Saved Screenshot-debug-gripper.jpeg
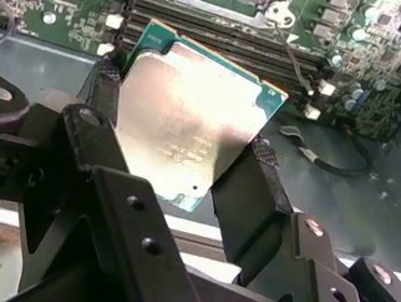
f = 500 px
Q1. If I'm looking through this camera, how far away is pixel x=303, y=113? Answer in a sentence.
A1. The range from the camera to pixel x=303, y=113 is 0.357 m.

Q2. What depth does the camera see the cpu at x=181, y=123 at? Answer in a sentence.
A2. The camera's distance to the cpu at x=181, y=123 comes out to 0.150 m.

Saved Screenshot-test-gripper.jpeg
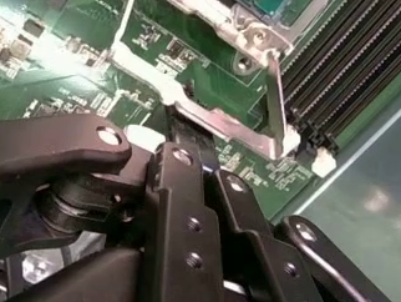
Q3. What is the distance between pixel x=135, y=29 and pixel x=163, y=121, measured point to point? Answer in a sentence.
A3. The estimated distance from pixel x=163, y=121 to pixel x=135, y=29 is 0.050 m.

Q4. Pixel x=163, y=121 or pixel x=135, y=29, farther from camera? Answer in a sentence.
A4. For pixel x=163, y=121 versus pixel x=135, y=29, the deeper object is pixel x=135, y=29.

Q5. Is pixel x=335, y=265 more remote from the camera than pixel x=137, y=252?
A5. Yes.

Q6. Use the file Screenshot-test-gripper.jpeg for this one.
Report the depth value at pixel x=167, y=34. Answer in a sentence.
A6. Seen from the camera, pixel x=167, y=34 lies at a depth of 0.192 m.

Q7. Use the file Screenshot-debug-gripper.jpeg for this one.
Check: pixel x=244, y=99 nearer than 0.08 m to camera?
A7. No.

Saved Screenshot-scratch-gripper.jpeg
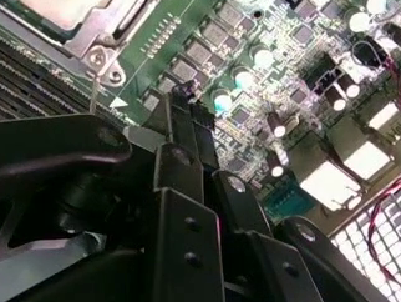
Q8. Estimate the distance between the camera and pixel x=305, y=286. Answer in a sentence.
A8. The depth of pixel x=305, y=286 is 0.094 m.

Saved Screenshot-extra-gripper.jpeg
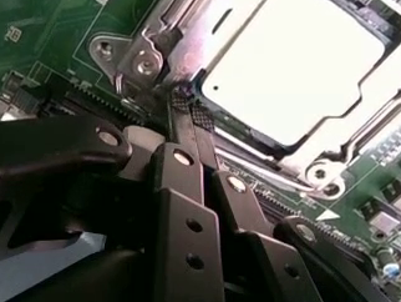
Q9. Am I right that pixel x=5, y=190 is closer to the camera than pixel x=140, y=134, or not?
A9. Yes.

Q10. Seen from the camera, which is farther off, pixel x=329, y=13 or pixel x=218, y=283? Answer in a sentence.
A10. Between pixel x=218, y=283 and pixel x=329, y=13, the one that lies farther from the camera is pixel x=329, y=13.

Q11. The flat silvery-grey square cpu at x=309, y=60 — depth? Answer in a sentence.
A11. The camera sees the flat silvery-grey square cpu at x=309, y=60 at a depth of 0.147 m.

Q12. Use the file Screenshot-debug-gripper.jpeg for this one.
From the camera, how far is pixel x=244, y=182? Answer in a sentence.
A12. The distance between the lens and pixel x=244, y=182 is 0.150 m.

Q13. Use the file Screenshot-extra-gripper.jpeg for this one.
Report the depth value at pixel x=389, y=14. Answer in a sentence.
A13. The camera depth at pixel x=389, y=14 is 0.145 m.

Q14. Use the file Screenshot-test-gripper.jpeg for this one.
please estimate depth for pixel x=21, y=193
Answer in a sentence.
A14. From where the picture was taken, pixel x=21, y=193 is about 0.097 m away.

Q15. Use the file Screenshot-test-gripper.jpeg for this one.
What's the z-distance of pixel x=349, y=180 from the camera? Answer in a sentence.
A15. Relative to the camera, pixel x=349, y=180 sits at a depth of 0.220 m.

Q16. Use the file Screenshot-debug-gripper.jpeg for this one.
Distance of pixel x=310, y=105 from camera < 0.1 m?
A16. No.

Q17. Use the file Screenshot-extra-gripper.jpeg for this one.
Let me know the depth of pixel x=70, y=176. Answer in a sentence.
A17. The z-distance from the camera to pixel x=70, y=176 is 0.103 m.

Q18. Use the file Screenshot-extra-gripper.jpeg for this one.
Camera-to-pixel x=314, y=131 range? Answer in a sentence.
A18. Measured from the camera, pixel x=314, y=131 is 0.161 m away.

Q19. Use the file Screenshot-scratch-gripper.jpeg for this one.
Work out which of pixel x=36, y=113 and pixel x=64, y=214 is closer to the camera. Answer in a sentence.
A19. Between pixel x=36, y=113 and pixel x=64, y=214, the one more in the foreground is pixel x=64, y=214.

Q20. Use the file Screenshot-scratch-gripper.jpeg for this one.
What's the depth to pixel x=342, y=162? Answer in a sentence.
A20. The camera sees pixel x=342, y=162 at a depth of 0.227 m.

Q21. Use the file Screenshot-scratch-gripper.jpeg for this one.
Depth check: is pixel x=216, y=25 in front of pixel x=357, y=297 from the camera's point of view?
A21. No.

